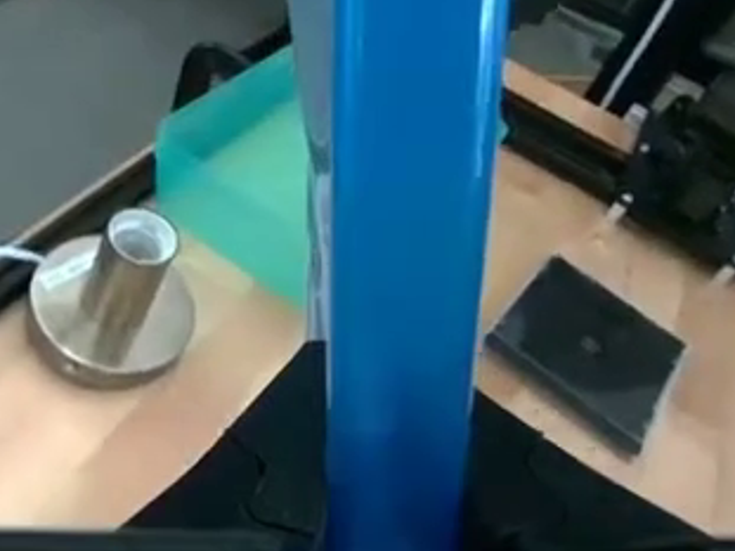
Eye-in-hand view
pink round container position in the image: Pink round container not found
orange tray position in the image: Not in this picture
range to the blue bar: 2.3 inches
